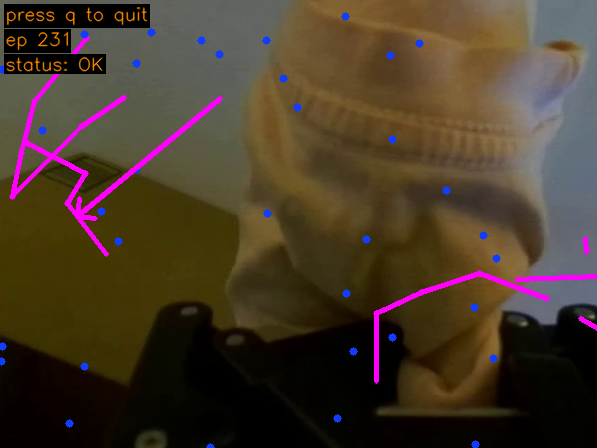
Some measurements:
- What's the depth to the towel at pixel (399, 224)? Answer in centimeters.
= 11.9
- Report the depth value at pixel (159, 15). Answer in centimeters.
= 43.4
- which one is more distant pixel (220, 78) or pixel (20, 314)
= pixel (220, 78)
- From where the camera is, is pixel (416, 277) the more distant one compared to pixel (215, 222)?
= No.
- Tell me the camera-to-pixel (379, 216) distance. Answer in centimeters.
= 11.8
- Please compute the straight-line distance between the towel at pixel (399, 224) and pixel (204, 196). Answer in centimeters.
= 37.8
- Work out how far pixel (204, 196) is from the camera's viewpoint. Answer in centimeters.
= 47.9
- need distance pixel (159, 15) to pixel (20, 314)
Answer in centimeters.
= 29.5
